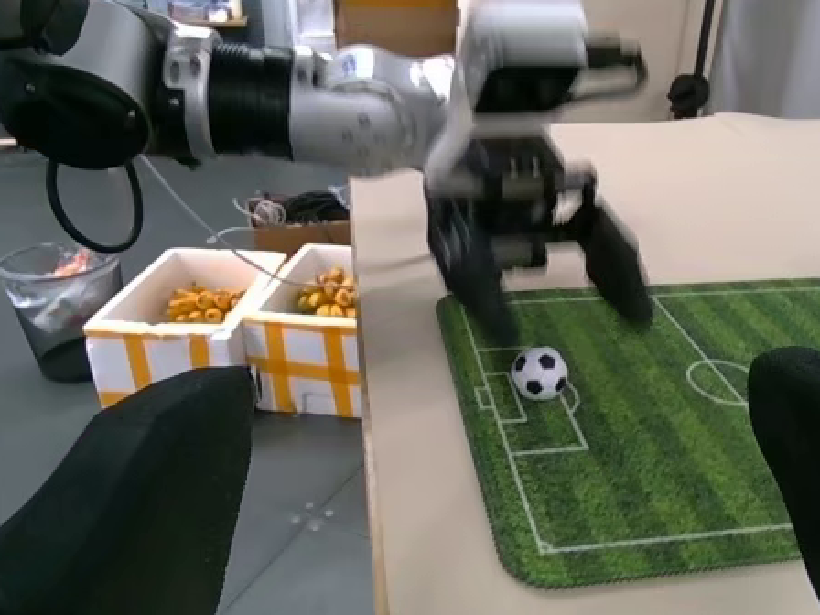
Question: How wide is the soccer ball at pixel <539, 372> from the gripper's point of view?
Answer: Just about 0.022 m.

Question: If I'm looking through this camera, how far away is the soccer ball at pixel <539, 372>?
Answer: About 0.288 m.

